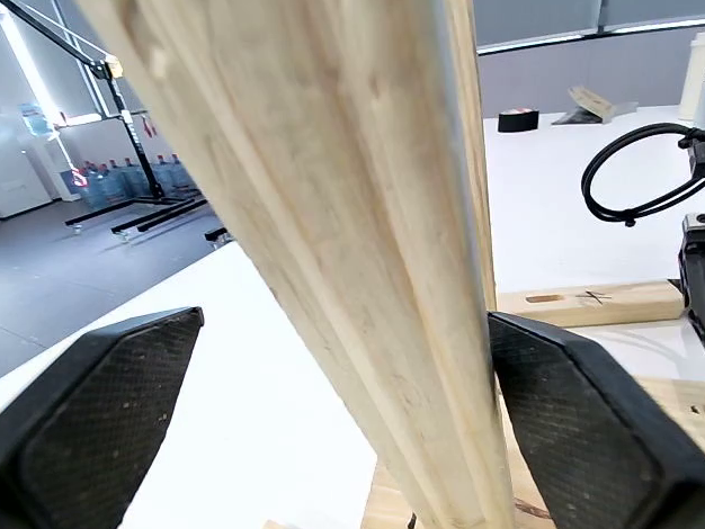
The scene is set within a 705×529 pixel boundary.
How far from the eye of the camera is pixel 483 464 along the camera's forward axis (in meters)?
0.077

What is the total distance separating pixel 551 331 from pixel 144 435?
3.31 inches

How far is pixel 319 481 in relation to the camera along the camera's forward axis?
189 millimetres

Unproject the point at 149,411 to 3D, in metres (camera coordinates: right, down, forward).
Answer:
(-0.041, 0.030, 0.067)

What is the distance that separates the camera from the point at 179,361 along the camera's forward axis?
84 millimetres

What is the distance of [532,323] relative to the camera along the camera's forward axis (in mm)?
73

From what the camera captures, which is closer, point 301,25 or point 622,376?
point 301,25

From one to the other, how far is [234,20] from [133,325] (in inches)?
2.46

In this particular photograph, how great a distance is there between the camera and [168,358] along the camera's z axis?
7.7 centimetres

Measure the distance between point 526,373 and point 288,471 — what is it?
18.0 cm

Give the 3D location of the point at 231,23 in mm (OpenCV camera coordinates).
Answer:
(-10, -19, 29)

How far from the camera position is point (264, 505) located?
7.12 inches

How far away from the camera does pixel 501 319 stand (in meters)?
0.079

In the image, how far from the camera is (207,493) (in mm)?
191

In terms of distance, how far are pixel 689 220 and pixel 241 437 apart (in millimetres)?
321

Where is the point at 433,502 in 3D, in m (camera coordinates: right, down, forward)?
(0.021, 0.061, 0.084)

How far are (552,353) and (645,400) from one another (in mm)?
14

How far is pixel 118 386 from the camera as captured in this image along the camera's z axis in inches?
2.34
